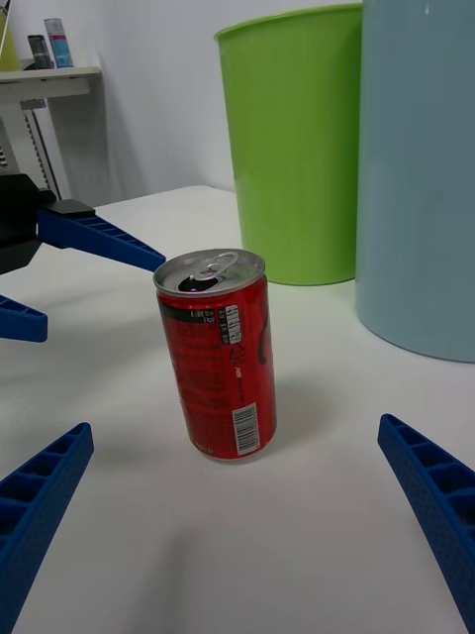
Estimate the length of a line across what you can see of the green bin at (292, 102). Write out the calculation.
Real size ≈ 22.0 cm
Opposite edges: (287, 13), (323, 283)
Size in the image = sqrt((323 - 287)^2 + (283 - 13)^2) = 272 px
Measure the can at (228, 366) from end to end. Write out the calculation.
Real size ≈ 10.9 cm
Opposite edges: (205, 250), (246, 455)
Size in the image = sqrt((246 - 205)^2 + (455 - 250)^2) = 209 px
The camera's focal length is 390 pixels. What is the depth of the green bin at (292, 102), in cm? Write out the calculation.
Distance from the camera = focal length * real size / size in the image = 390 * 22.0 / 272 = 31.5 cm
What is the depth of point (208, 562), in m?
0.17
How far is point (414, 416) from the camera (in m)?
0.23
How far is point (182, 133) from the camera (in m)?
0.92
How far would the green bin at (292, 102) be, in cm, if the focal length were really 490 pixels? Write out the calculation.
Distance from the camera = focal length * real size / size in the image = 490 * 22.0 / 272 = 39.6 cm
